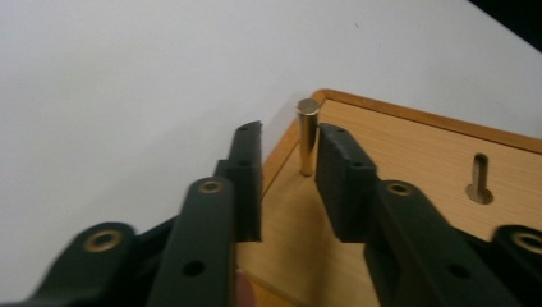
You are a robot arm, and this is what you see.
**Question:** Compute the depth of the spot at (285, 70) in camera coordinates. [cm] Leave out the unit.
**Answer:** 18.1

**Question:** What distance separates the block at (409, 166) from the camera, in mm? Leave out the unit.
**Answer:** 140

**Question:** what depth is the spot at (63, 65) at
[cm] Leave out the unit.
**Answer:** 13.6

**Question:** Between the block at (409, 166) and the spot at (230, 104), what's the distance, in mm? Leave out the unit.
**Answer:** 100

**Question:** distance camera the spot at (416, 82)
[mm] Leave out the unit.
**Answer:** 224

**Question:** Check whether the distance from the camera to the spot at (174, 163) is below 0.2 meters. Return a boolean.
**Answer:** true

